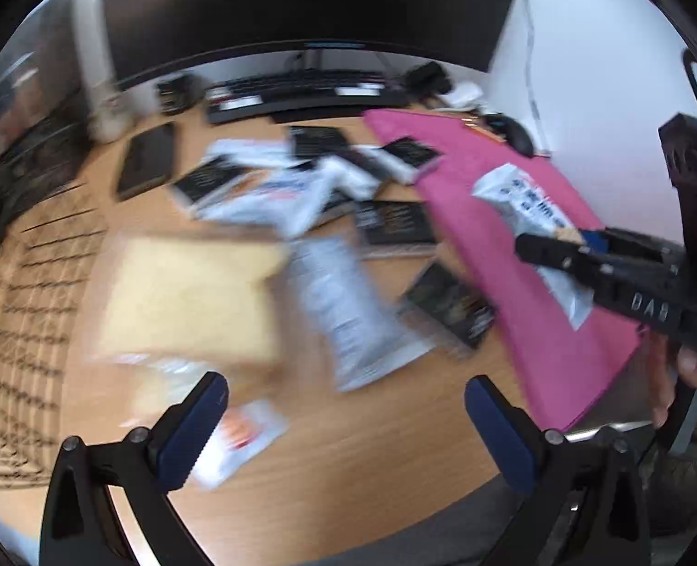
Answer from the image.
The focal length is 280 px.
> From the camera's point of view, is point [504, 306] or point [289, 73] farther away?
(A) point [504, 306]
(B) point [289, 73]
B
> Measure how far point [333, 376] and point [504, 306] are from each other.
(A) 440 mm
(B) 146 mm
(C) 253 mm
B
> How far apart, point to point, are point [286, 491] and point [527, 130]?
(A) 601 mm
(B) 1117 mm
A
